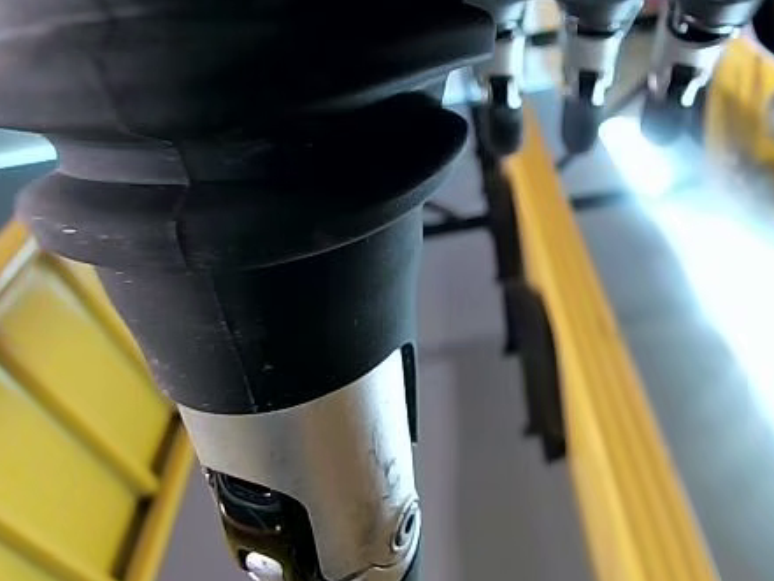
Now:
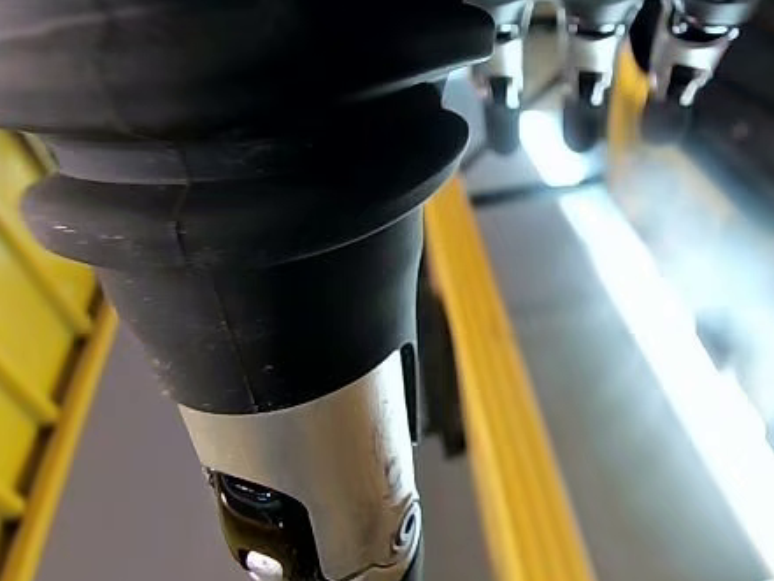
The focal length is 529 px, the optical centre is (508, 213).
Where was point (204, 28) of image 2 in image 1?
on the gripper
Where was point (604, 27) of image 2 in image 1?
on the gripper
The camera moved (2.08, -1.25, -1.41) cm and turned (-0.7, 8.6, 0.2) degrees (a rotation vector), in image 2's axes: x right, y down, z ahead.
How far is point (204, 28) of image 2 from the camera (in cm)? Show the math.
Match in image 1: it moves with the camera, so can't triangulate
Estimated depth ~ 4.5 cm
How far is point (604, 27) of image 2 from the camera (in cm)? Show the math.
Match in image 1: it moves with the camera, so can't triangulate
Estimated depth ~ 16.1 cm
